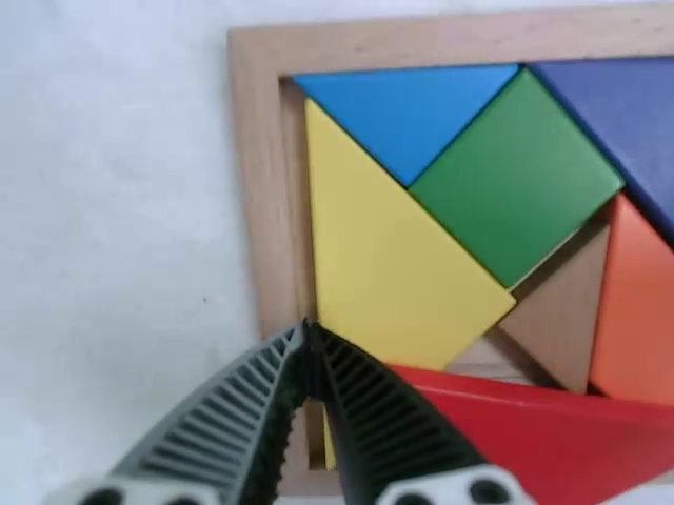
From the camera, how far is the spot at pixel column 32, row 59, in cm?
Approx. 10.2 centimetres.
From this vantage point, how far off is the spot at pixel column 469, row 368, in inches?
Approx. 4.9 inches.
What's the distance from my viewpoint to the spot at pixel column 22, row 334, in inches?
Approx. 4.8 inches.
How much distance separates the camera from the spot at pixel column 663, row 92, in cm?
Approx. 9.8 centimetres.
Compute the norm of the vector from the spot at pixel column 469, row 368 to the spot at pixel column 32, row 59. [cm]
Approx. 12.6 centimetres.
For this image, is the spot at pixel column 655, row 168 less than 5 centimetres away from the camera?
Nope.
